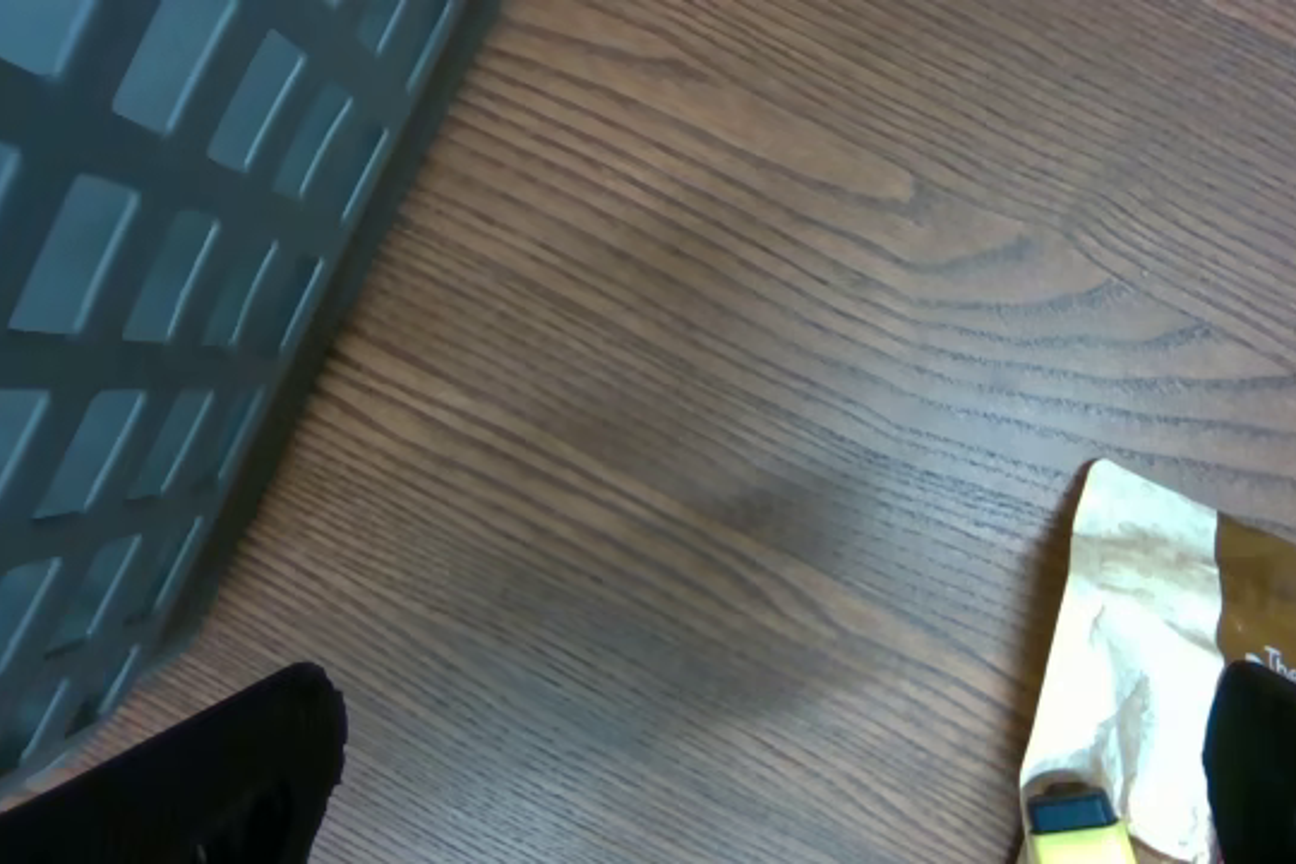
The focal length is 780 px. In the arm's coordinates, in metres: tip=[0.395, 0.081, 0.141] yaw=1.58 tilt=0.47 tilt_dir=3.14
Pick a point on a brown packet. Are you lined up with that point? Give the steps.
Brown packet: pixel (1196, 596)
Going straight down, the gripper lands at: (750, 550)
Error right in the image ≈ 0.128 m
Error up in the image ≈ -0.009 m
Image right, in the arm's axes = (cos(yaw), sin(yaw)) = (cos(1.58), sin(1.58)) = (-0.009, 1.000)
Image up, in the arm's axes = (-sin(yaw), cos(yaw)) = (-1.000, -0.009)
Move = error right · image right + error up · image up = 0.128 · (-0.009, 1.000) + (-0.009) · (-1.000, -0.009) = (0.008, 0.128) m
Target = tip + move = (0.395, 0.081) + (0.008, 0.128) = (0.403, 0.209) m
Length of the move = √(0.008² + 0.128²) = 0.128 m
Lined up (within 0.02 m)? 0.128 ≥ 0.02, so no
